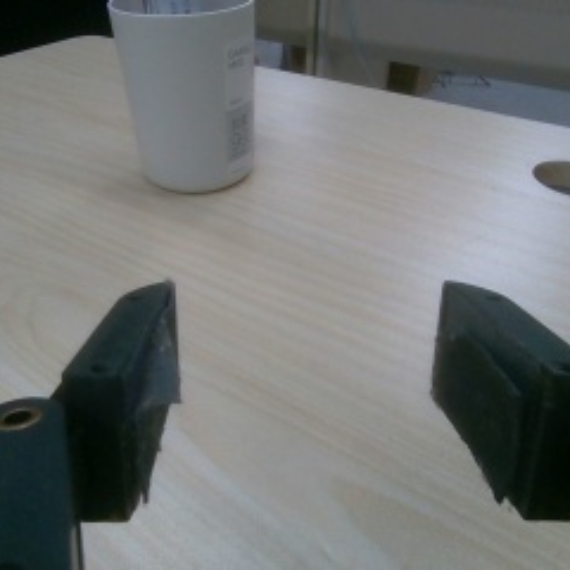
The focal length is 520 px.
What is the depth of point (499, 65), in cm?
142.0
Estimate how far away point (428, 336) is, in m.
0.208
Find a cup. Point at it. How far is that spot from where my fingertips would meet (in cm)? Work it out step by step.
Where the fingertips would meet: pixel (301, 315), depth ≈ 11.2 cm
Cup: pixel (184, 91), depth ≈ 26.0 cm
Ahead = object depth - fingertip depth = 26.0 - 11.2 = 14.8 cm
Right of the fingertips ≈ -4.7 cm
Down from the fingertips ≈ -10.4 cm
Straight-line distance = √(ahead² + right² + down²) = √(14.8² + (-4.7)² + (-10.4)²) = 18.7 cm
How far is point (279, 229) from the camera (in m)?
0.272
